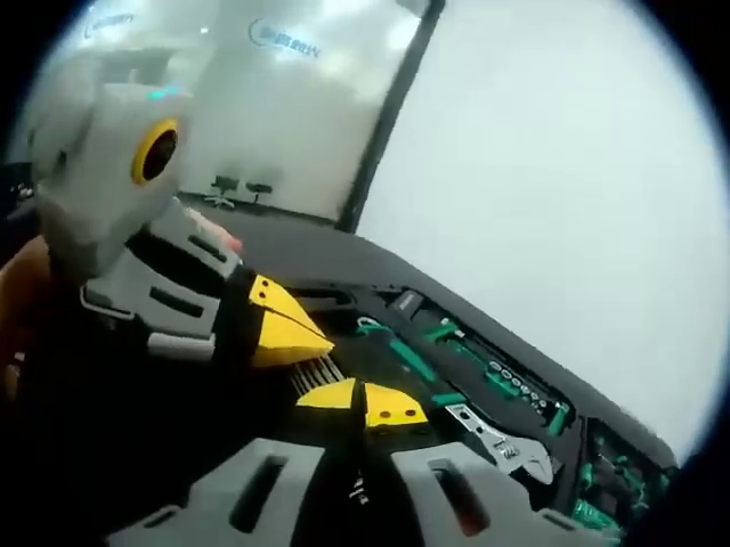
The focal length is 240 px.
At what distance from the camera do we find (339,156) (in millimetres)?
719

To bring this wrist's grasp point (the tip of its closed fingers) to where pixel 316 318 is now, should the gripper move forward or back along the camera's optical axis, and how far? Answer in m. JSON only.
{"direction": "forward", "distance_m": 0.058}

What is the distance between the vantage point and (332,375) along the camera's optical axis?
133 mm

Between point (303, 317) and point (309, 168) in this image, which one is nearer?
point (303, 317)

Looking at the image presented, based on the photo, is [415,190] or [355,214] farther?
[355,214]

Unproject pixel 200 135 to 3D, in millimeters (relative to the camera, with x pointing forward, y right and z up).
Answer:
(454, -433, 365)

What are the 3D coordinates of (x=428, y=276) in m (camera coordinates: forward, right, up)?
(0.593, 0.164, -0.011)

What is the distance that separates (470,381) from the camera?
0.163 metres

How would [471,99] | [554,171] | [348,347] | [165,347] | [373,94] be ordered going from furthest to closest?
[373,94]
[471,99]
[554,171]
[348,347]
[165,347]

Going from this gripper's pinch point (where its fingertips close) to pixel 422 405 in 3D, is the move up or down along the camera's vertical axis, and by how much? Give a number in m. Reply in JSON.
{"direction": "down", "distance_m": 0.025}

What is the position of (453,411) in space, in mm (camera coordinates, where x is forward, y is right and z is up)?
(126, 57, -88)

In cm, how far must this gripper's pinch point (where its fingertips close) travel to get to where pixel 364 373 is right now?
2.2

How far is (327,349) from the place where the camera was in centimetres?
12.9

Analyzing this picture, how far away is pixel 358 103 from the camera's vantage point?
2.133 ft

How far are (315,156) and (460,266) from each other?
528 millimetres

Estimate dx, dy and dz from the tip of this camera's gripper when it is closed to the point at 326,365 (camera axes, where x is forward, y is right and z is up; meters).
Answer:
(0.013, -0.034, -0.003)

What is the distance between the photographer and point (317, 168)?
2.296ft

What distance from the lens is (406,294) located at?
294mm

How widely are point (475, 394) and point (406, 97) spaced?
2.906 feet

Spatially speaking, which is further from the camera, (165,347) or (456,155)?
(456,155)

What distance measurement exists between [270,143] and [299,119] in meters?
0.111

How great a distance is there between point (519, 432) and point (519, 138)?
57.2 cm

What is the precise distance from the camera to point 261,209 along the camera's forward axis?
664 mm

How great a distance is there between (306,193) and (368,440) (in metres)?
0.749

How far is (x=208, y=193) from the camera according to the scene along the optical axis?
550 millimetres

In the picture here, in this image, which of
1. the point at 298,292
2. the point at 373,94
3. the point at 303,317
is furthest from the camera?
the point at 373,94

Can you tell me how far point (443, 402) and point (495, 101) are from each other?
677 mm
